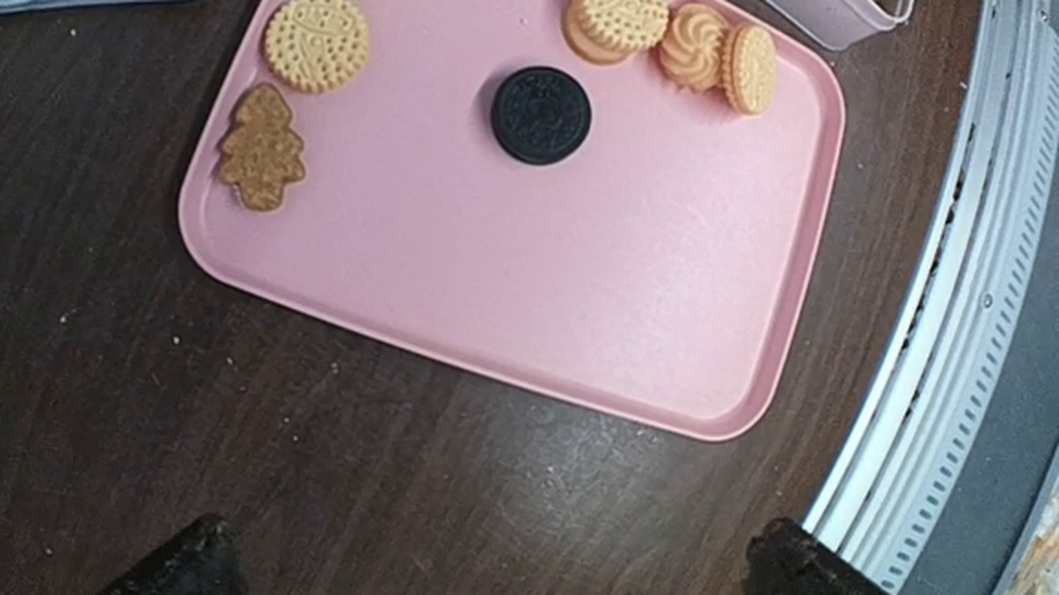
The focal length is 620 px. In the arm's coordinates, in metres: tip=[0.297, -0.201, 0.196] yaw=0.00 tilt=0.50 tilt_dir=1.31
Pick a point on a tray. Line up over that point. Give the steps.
Tray: at (625, 279)
Spot straight below the gripper: (437, 380)
Gap right in the image: about 0.090 m
Gap up in the image: about 0.047 m
Image right, in the arm's axes = (cos(yaw), sin(yaw)) = (cos(0.00), sin(0.00)) = (1.000, 0.000)
Image up, in the arm's axes = (-sin(yaw), cos(yaw)) = (0.000, 1.000)
Move = gap right * image right + gap up * image up = 0.090 * (1.000, 0.000) + 0.047 * (0.000, 1.000) = (0.090, 0.047) m
Target = tip + move = (0.297, -0.201) + (0.090, 0.047) = (0.387, -0.154) m
Distance to move = sqrt(0.090^2 + 0.047^2) = 0.102 m
Lined up before the move (within 0.02 m)? 0.102 >= 0.02, so no
